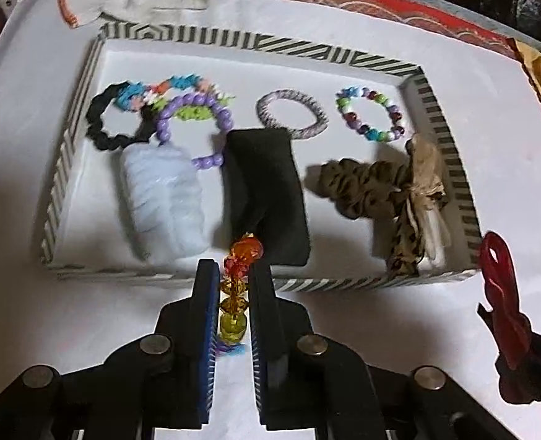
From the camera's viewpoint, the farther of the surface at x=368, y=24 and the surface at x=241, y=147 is the surface at x=368, y=24.
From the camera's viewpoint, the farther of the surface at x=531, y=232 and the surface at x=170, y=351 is the surface at x=531, y=232.
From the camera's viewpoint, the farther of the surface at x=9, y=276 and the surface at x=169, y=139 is the surface at x=169, y=139.
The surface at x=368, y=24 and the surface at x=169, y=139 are 32.4 cm apart.
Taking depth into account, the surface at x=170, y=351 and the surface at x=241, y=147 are 21.4 cm apart.
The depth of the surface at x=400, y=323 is 28.2 cm.
